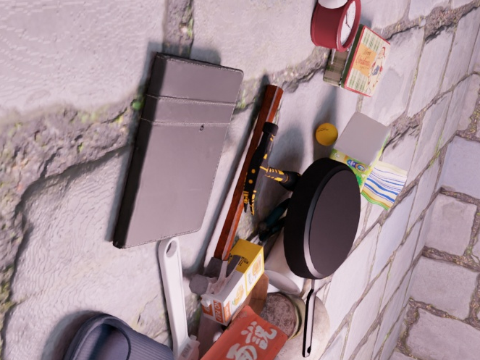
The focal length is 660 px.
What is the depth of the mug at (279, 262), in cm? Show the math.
Edges: (269, 239), (301, 296)
Physical size parallel to the image plane: about 11.5 cm
Apparent size = sqrt((301 - 269)^2 + (296 - 239)^2) = 65 px
Distance from the camera = focal length * physical size / apparent size = 660 * 11.5 / 65 = 116.8 cm
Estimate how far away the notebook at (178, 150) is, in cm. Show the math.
Edges: (195, 59), (154, 241)
Physical size parallel to the image plane: about 21.0 cm
Apparent size = sqrt((195 - 154)^2 + (241 - 59)^2) = 187 px
Distance from the camera = focal length * physical size / apparent size = 660 * 21.0 / 187 = 74.1 cm
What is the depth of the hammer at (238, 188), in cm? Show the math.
Edges: (277, 86), (213, 264)
Physical size parallel to the image plane: about 26.4 cm
Apparent size = sqrt((277 - 213)^2 + (264 - 86)^2) = 189 px
Distance from the camera = focal length * physical size / apparent size = 660 * 26.4 / 189 = 92.2 cm
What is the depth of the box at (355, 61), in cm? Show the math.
Edges: (368, 27), (346, 89)
Physical size parallel to the image plane: about 12.1 cm
Apparent size = sqrt((368 - 346)^2 + (89 - 27)^2) = 66 px
Distance from the camera = focal length * physical size / apparent size = 660 * 12.1 / 66 = 121.0 cm
